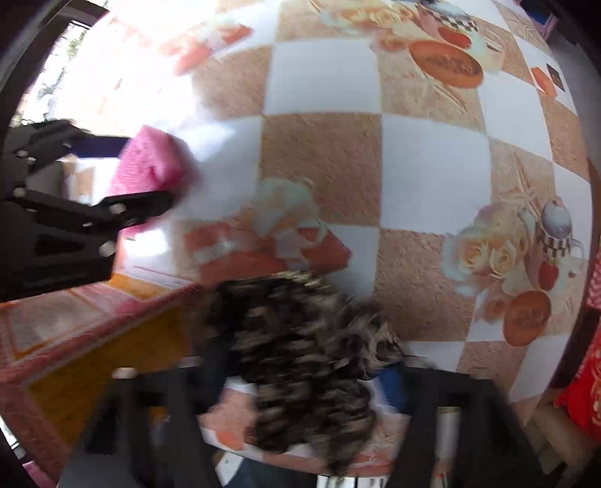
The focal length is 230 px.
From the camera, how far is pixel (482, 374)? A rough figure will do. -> About 9 cm from the camera.
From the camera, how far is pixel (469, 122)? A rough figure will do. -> About 7 cm from the camera.
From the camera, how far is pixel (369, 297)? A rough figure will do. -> About 10 cm from the camera.
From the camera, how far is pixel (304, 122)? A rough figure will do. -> About 9 cm from the camera.
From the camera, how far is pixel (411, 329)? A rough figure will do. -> About 10 cm from the camera.
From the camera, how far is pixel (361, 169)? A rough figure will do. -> About 9 cm from the camera.
